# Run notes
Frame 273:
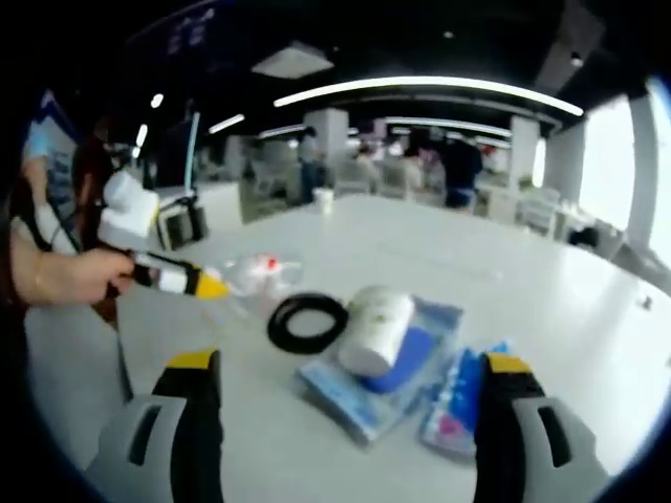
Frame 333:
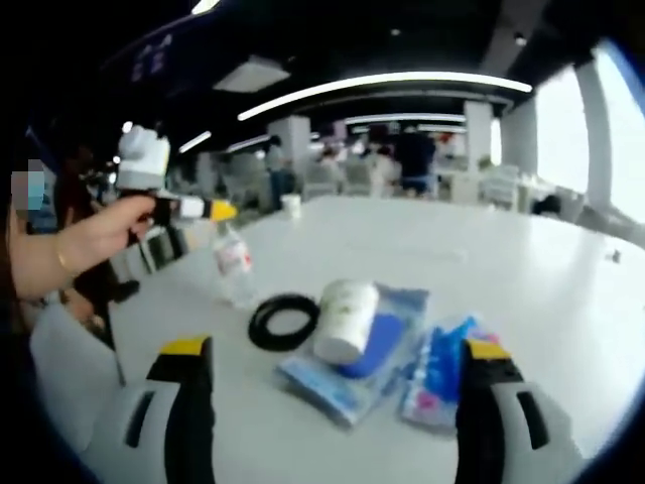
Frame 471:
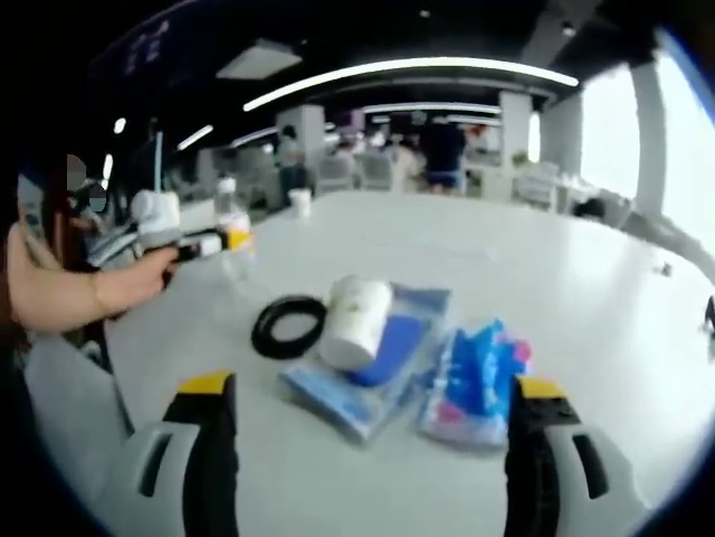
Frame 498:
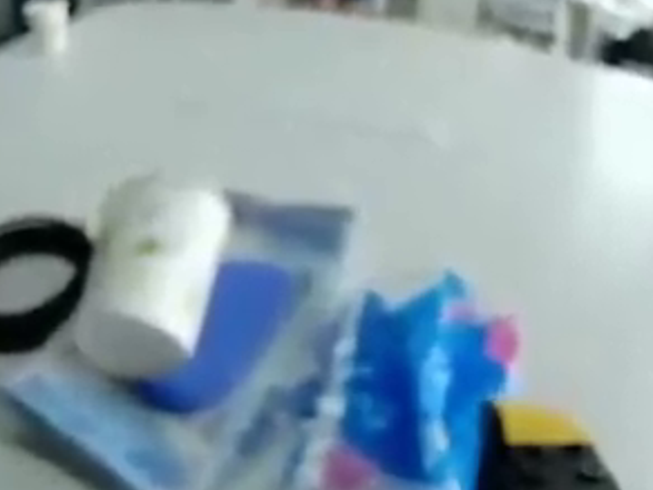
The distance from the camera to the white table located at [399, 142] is 0.46 meters.
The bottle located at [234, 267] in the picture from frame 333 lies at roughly 0.31 meters from the camera.
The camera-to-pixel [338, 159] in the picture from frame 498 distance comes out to 0.42 meters.
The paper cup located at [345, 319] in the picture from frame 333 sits 0.21 meters from the camera.
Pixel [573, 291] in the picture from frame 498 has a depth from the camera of 0.32 meters.
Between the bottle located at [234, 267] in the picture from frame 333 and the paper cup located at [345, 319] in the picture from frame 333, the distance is 0.20 meters.
